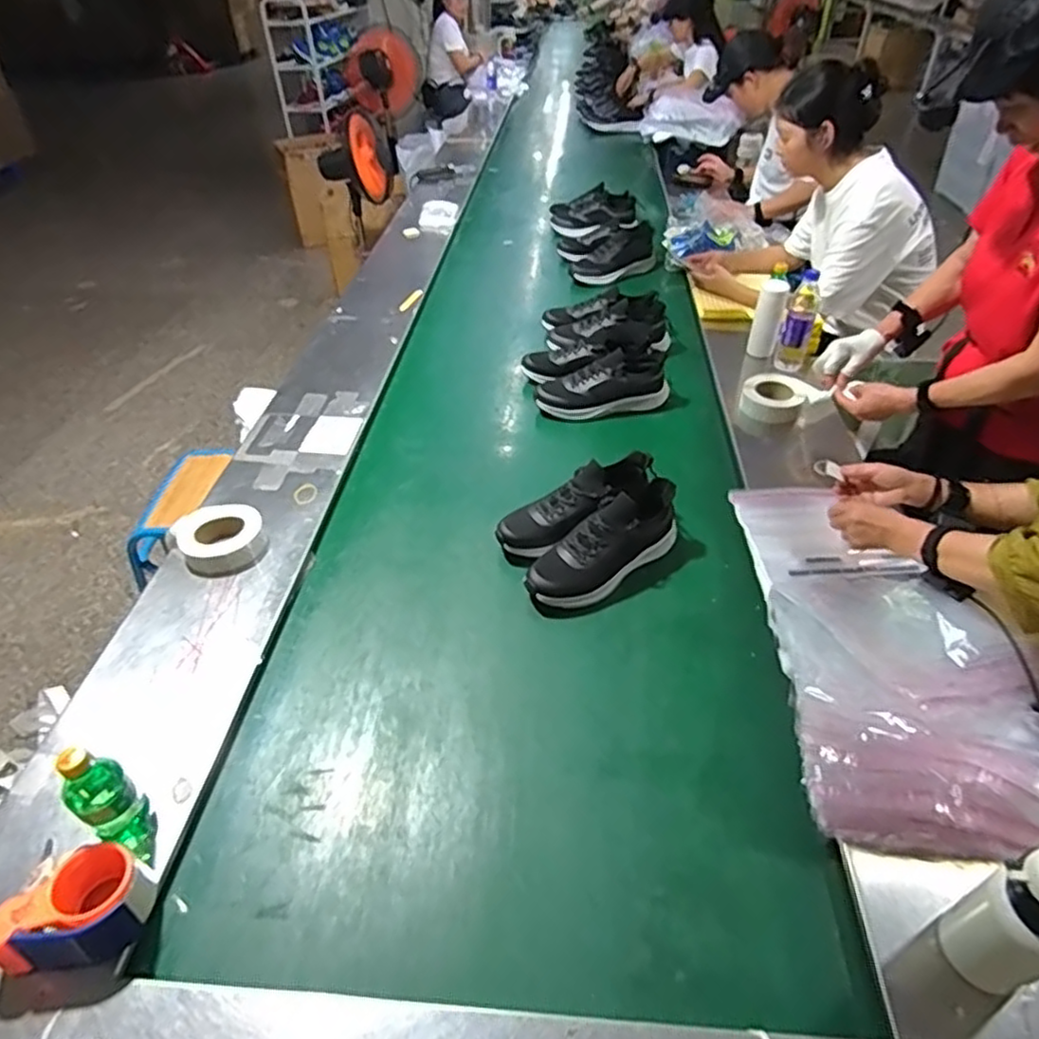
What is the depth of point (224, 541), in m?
1.130
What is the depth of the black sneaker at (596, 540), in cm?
110.4
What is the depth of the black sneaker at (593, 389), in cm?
147.2
